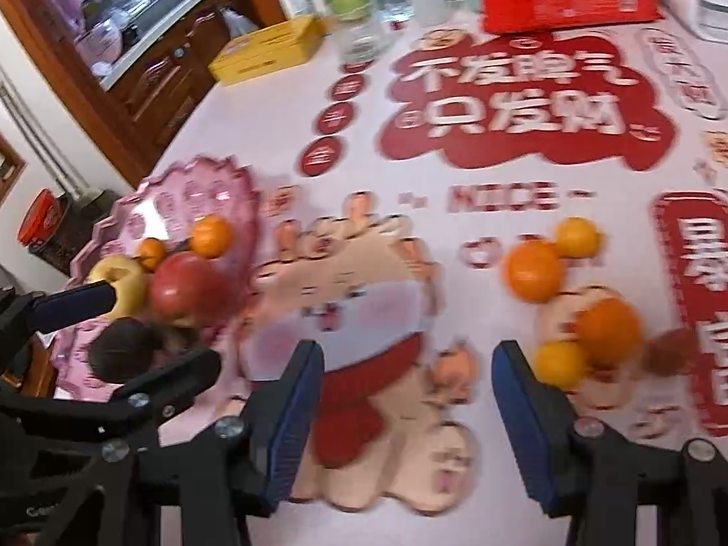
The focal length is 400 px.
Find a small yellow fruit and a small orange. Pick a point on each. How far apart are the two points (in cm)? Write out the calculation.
Small yellow fruit: pixel (561, 362), depth ≈ 22.5 cm
Small orange: pixel (532, 270), depth ≈ 26.0 cm
Gap across the image ≈ 5.5 cm
Depth gap = 26.0 − 22.5 = 3.5 cm
Distance = √(gap across the image² + depth gap²) = √(5.5² + 3.5²) = 6.5 cm
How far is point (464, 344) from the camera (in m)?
0.275
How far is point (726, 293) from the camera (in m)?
0.239
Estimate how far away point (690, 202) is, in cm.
29.1
